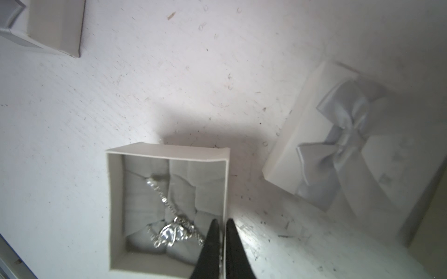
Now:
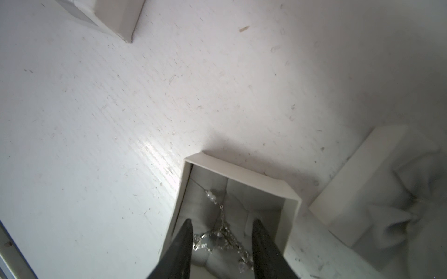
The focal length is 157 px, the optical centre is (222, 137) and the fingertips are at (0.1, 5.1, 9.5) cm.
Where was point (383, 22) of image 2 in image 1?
out of view
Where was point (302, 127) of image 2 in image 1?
[241, 93]
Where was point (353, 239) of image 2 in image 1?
[295, 186]
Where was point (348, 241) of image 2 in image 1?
[291, 189]
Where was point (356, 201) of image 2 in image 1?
[291, 148]
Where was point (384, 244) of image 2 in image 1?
[316, 181]
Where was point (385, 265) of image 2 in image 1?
[331, 203]
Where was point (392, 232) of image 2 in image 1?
[322, 167]
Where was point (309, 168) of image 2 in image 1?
[256, 131]
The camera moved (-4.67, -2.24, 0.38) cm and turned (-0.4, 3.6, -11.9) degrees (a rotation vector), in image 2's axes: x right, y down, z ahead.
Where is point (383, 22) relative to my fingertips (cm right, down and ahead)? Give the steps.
In image 1: out of view, so can't triangulate
Depth ≈ 11.2 cm
Right of the camera ≈ 11.6 cm
Down from the camera ≈ -7.7 cm
From the fingertips = (right, down, depth) - fingertips = (11.6, -7.7, 11.2) - (0.1, 5.1, 9.5) = (11.5, -12.8, 1.7) cm
Between the fingers? no
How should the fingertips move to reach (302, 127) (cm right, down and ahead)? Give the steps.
In image 1: (241, 93)
Lens distortion: small
Without the rotation = (241, 93) rotated by (0.4, -3.6, 11.9) degrees = (240, 96)
Disparity in x = 240 - 302 = -62 px
Pixels from centre = 240 - 222 = 18 px
Depth = (focal length × move right - pixels from centre × move ahead) / disparity = (157 × (-4.67) - 18 × 0.38) / (-62) = (-733.19 - 6.84) / (-62) = -740.03 / (-62) = 11.9 cm
Right of the camera = (x - centre x) × depth / focal length = (302 - 222) × 11.9 / 157 = 6.1 cm
Down from the camera = (y - centre y) × depth / focal length = (127 - 137) × 11.9 / 157 = -0.8 cm
From the fingertips = (right, down, depth) - fingertips = (6.1, -0.8, 11.9) - (0.1, 5.1, 9.5) = (6.0, -5.9, 2.4) cm
Between the fingers? no
